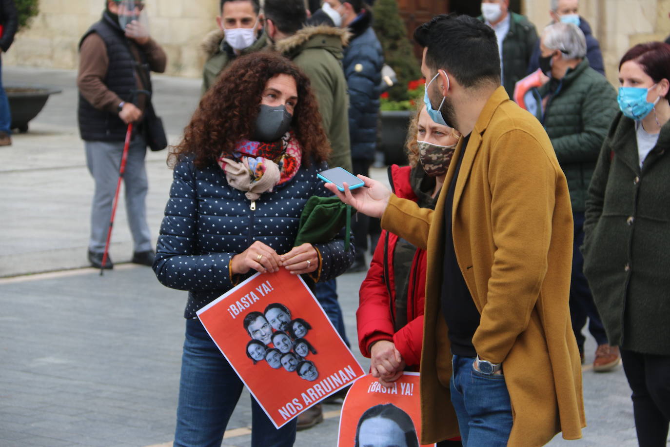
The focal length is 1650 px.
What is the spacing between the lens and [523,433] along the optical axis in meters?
4.64

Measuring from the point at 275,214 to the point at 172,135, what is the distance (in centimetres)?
2049

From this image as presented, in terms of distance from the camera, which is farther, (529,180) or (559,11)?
(559,11)

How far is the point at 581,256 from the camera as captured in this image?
9968 mm

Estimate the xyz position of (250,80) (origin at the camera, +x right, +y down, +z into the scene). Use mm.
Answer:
(-305, -519, 5996)

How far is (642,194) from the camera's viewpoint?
707 cm

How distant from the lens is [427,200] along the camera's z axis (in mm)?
5872

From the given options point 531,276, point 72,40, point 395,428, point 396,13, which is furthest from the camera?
point 72,40

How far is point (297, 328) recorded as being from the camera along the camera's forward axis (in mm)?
5967

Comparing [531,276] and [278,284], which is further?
[278,284]

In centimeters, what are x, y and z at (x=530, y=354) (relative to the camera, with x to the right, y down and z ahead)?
(55, 37, 469)

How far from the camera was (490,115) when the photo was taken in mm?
4784

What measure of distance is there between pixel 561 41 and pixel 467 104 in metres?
5.23

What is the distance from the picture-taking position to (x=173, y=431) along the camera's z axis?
8.17 metres

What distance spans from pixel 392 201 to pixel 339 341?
2.72 feet

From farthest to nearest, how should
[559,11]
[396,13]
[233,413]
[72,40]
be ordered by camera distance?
1. [72,40]
2. [396,13]
3. [559,11]
4. [233,413]

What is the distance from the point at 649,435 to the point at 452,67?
2859 mm

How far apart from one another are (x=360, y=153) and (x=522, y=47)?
171 centimetres

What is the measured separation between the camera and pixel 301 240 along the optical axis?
19.6 feet

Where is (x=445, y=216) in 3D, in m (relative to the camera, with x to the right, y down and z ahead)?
(0.34, -0.02, 5.03)

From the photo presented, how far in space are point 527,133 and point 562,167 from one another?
548cm

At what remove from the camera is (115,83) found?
46.1 feet

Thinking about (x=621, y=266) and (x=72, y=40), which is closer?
(x=621, y=266)
